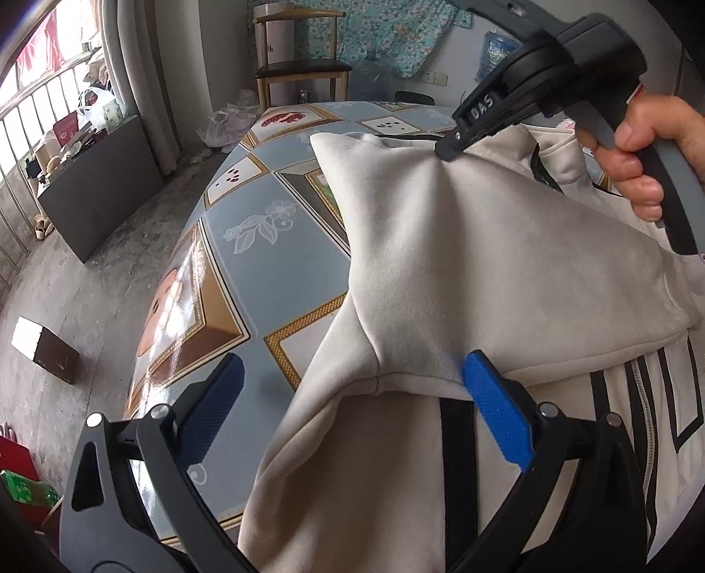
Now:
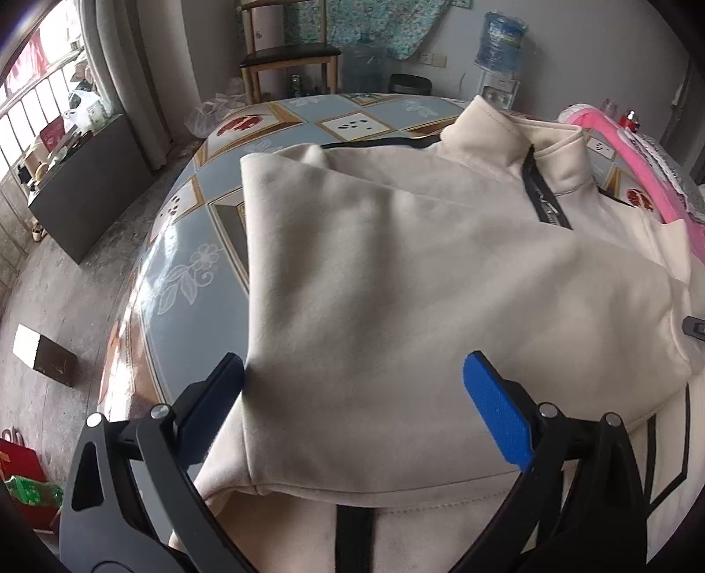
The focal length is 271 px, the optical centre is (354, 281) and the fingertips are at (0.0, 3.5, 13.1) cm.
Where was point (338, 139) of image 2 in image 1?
[381, 134]
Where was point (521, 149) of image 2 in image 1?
[529, 146]
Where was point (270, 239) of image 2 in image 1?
[361, 185]
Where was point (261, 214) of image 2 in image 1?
[348, 169]
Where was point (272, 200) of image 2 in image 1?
[355, 160]
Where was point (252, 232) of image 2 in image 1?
[341, 181]
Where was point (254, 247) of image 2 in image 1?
[346, 192]
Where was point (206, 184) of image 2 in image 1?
[266, 158]
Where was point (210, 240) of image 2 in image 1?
[283, 198]
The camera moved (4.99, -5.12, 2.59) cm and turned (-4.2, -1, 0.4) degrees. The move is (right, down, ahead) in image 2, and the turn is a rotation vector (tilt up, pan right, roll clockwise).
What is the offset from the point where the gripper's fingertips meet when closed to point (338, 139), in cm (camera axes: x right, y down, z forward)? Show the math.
Match in image 1: (381, 134)
Lens distortion: too large to triangulate
Estimated depth: about 24.6 cm
Right of the camera: about -1.6 cm
Down from the camera: about -14.2 cm
From the fingertips = (right, down, depth) - fingertips = (-1.6, -14.2, 24.6) - (0.0, 3.5, 13.1) = (-1.6, -17.7, 11.5) cm
Would closing now pinch that exact spot? no
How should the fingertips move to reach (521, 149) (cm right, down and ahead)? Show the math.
Match in image 1: (529, 146)
Lens distortion: too large to triangulate
Estimated depth: about 19.2 cm
Right of the camera: about 15.3 cm
Down from the camera: about -12.1 cm
From the fingertips = (right, down, depth) - fingertips = (15.3, -12.1, 19.2) - (0.0, 3.5, 13.1) = (15.3, -15.6, 6.1) cm
Would closing now pinch that exact spot? no
